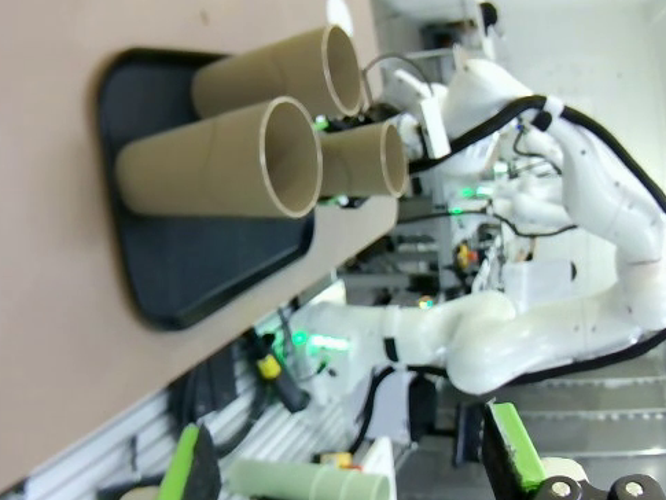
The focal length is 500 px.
Is the tray at (201, 276) out past 0.2 m from the camera?
yes
I'd like the distance from the camera to the surface at (437, 201). Answer in a sentence.
The range from the camera to the surface at (437, 201) is 2.29 m.
the surface at (234, 356) vs the surface at (628, 24), which is further away
Answer in a sentence.
Measured from the camera, the farther of the surface at (234, 356) and the surface at (628, 24) is the surface at (628, 24).
camera to the surface at (118, 379) distance pls
Answer in a sentence.
The estimated depth of the surface at (118, 379) from the camera is 0.39 m.
Where along the depth axis is the surface at (529, 28), counting from the camera? Answer in a sentence.
The camera is separated from the surface at (529, 28) by 4.34 m.
Report the depth value at the surface at (595, 451). Answer in a sentence.
The surface at (595, 451) has a depth from the camera of 3.49 m.
